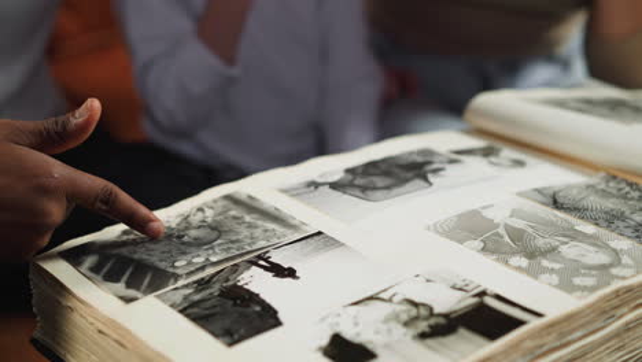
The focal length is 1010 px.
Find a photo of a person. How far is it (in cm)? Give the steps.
Pixel: (387, 176)
Endpoints: (306, 188), (457, 162)
Span in pixels = sqrt((457 - 306)^2 + (188 - 162)^2) = 153 px
Actual span ≈ 10.8 cm
Distance from the camera = focal length * actual span / span in pixels = 1010 * 10.8 / 153 = 71.3 cm
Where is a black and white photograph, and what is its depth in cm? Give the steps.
Pixel: (184, 247)
Endpoints: (82, 272), (291, 217)
Span in pixels = sqrt((291 - 82)^2 + (272 - 217)^2) = 216 px
Actual span ≈ 13.2 cm
Distance from the camera = focal length * actual span / span in pixels = 1010 * 13.2 / 216 = 61.7 cm
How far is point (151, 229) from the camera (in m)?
0.62
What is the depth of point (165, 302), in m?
0.56
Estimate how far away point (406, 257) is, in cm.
59.9
